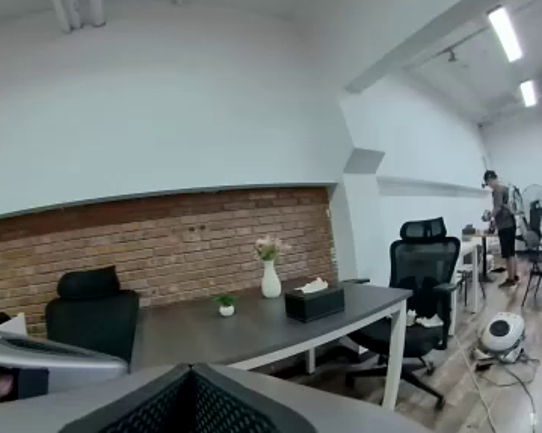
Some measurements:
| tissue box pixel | (x=314, y=300) |
